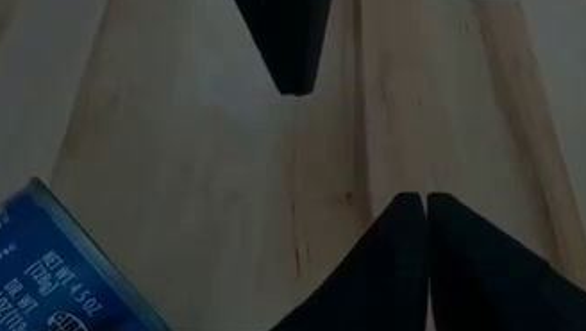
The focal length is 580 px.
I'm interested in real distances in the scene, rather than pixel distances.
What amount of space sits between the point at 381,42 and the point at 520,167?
99mm

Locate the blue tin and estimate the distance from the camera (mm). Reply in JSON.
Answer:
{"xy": [34, 294], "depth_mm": 152}

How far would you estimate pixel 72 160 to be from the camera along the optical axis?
0.271 metres

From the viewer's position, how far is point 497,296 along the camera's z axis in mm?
65

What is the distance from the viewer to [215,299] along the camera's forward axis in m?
0.235

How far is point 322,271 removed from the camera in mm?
238

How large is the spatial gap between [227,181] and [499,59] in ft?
0.501

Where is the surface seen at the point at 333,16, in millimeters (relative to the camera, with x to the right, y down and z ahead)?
(22, -81, 312)

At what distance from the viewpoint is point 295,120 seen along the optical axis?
27.7 cm

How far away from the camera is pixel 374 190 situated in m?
0.256

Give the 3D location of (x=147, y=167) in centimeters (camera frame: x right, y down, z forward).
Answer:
(-6.3, 0.0, 26.7)

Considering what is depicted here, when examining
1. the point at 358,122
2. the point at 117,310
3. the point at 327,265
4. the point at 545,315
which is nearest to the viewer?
the point at 545,315

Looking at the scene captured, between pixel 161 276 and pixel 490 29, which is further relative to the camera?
pixel 490 29

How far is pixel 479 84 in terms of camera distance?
0.284m

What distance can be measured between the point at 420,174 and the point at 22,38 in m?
0.213

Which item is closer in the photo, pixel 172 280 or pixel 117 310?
pixel 117 310

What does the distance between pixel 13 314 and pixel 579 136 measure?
239 millimetres

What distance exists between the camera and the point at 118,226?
0.830ft
